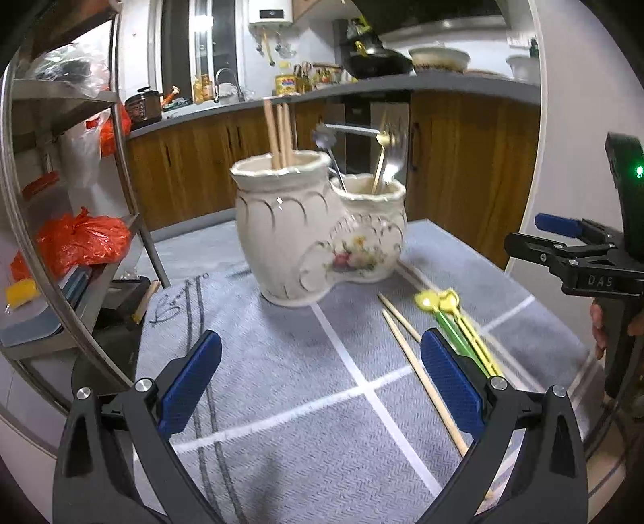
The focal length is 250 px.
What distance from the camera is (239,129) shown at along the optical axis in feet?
4.36

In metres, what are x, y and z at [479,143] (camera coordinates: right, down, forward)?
(0.360, -0.272, 0.423)

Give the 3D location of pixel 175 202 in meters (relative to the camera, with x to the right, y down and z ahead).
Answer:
(-0.941, -0.409, 1.392)

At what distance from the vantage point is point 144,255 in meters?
1.35

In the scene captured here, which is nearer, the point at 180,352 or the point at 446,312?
the point at 180,352

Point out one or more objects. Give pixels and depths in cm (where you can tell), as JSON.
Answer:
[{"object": "grey mat", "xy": [282, 387], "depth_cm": 17.0}, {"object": "wooden chopsticks", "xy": [417, 364]}, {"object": "twin ceramic holder", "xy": [322, 238], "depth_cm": 20.0}]

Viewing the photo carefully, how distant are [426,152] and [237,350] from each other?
2.166ft

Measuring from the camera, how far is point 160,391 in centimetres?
6.1

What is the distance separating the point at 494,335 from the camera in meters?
0.19

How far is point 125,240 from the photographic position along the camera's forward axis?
1.593 ft

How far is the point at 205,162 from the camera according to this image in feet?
4.43

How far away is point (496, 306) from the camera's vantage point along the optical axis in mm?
219

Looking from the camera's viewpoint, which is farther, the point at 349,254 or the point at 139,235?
the point at 139,235

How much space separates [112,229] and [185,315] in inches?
18.66

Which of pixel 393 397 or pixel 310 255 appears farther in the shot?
pixel 310 255

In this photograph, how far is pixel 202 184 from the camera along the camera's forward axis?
4.650 ft

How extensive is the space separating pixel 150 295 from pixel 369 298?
2.562 ft

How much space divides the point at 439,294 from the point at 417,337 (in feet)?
0.22
